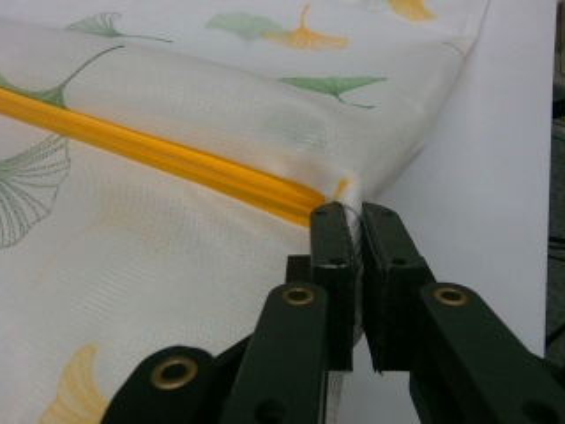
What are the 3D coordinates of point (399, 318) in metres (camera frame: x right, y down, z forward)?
(0.024, 0.022, 0.076)

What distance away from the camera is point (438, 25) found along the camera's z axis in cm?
26.6

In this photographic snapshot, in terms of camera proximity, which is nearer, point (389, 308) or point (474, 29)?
point (389, 308)

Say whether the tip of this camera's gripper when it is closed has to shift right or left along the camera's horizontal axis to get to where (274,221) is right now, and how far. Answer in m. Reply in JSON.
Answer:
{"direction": "left", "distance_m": 0.022}

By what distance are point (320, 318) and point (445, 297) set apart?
24 mm

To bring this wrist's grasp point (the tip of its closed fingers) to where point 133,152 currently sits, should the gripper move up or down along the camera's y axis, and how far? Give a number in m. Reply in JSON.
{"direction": "up", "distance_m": 0.033}

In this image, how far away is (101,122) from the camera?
18.4cm

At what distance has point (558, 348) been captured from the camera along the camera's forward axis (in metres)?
0.76

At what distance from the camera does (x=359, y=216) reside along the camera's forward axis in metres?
0.11

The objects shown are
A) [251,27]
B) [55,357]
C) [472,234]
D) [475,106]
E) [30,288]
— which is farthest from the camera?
[251,27]

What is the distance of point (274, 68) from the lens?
0.23m

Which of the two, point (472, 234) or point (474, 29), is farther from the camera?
point (474, 29)

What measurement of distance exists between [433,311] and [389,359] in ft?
0.07

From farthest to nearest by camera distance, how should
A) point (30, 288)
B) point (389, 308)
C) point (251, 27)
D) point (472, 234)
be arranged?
point (251, 27), point (472, 234), point (30, 288), point (389, 308)

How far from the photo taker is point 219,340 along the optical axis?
0.414ft

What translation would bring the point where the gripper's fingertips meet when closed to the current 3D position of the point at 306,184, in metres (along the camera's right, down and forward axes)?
(-0.010, -0.017, 0.035)

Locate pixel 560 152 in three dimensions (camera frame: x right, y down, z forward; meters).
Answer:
(0.830, -0.177, 1.068)

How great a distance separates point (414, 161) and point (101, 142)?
152mm

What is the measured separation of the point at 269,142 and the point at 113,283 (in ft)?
0.26

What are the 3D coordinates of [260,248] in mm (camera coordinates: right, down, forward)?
(-8, 14, 152)

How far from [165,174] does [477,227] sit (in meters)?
0.15

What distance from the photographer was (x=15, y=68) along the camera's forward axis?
7.91 inches

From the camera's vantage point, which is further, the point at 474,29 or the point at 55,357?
the point at 474,29

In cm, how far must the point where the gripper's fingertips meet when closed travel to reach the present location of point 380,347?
4.0

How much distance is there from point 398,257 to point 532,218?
0.14m

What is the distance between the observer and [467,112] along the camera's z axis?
0.22m

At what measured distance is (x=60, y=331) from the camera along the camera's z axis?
0.13m
